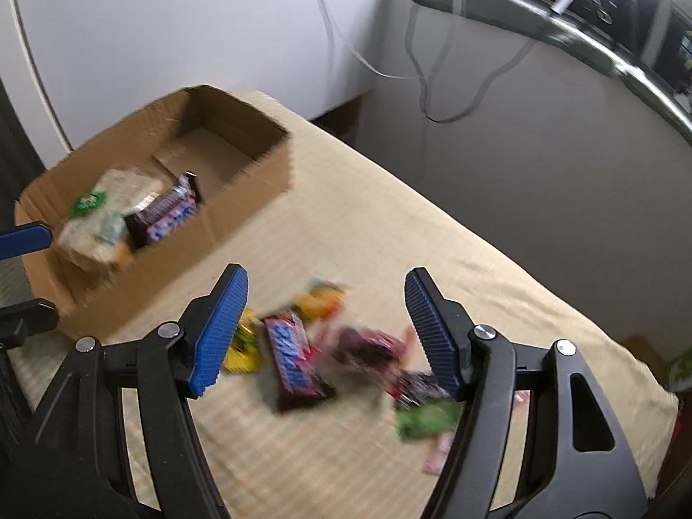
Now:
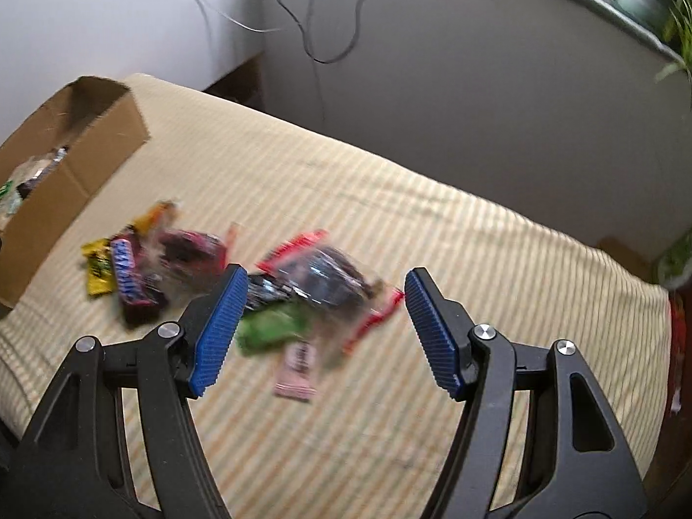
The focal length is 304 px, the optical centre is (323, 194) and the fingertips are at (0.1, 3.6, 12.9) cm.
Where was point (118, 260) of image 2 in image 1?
[280, 345]
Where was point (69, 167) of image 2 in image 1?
[210, 216]
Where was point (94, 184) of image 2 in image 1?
[225, 233]
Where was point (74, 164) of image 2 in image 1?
[216, 214]
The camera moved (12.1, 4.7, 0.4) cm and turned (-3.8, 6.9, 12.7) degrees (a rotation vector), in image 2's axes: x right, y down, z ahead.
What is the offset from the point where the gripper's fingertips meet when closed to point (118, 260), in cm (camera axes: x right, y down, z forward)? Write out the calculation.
Match in image 1: (280, 345)
Lens distortion: too large to triangulate
Depth by eye ≈ 18.2 cm
Right of the camera ≈ -15.1 cm
Down from the camera ≈ 4.9 cm
Offset = (right, down, depth) − fingertips = (-15.1, 4.9, 18.2) − (0.1, 3.6, 12.9) = (-15.2, 1.3, 5.3) cm
Would closing now pinch that exact spot? no
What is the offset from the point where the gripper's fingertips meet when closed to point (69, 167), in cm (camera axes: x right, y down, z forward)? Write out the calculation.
Match in image 1: (210, 216)
Lens distortion: too large to triangulate
Depth by eye ≈ 19.9 cm
Right of the camera ≈ -22.8 cm
Down from the camera ≈ -2.5 cm
Offset = (right, down, depth) − fingertips = (-22.8, -2.5, 19.9) − (0.1, 3.6, 12.9) = (-22.9, -6.1, 7.0) cm
Would closing now pinch that exact spot? no
